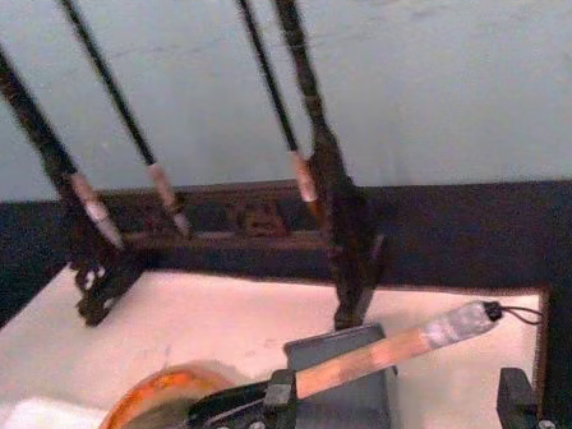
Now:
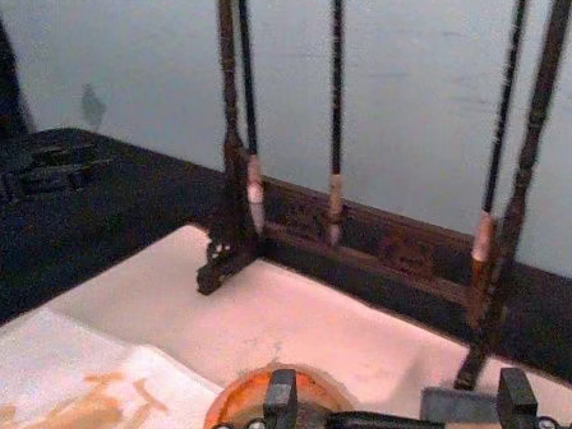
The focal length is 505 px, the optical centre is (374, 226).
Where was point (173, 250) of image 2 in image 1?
[58, 294]
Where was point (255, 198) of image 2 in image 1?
[99, 215]
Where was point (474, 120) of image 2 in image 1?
hidden
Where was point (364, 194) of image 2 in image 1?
[239, 171]
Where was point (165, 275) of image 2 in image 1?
[52, 320]
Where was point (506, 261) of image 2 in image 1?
[335, 192]
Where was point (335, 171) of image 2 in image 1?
[149, 162]
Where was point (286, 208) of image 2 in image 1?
[135, 214]
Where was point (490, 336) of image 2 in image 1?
[361, 270]
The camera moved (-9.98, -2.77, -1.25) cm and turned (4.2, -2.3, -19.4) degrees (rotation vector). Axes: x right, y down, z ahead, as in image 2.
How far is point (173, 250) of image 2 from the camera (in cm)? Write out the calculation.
Same point in image 1: (58, 294)
Lens distortion: small
Corrected for the turn = (58, 294) rotated by (-4.2, 2.3, 19.4) degrees = (73, 225)
Parallax in x = 73 - 173 = -100 px
Pixels from centre = 73 - 374 = -301 px
Depth = (focal length * move right - pixels from centre * move ahead) / parallax = (505 * (-9.98) - (-301) * (-1.25)) / (-100) = (-5039.9 - 376.25) / (-100) = -5416.15 / (-100) = 54.2 cm
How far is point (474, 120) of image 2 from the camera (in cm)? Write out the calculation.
Same point in image 1: hidden, so can't triangulate
Estimated depth ≈ 50.2 cm
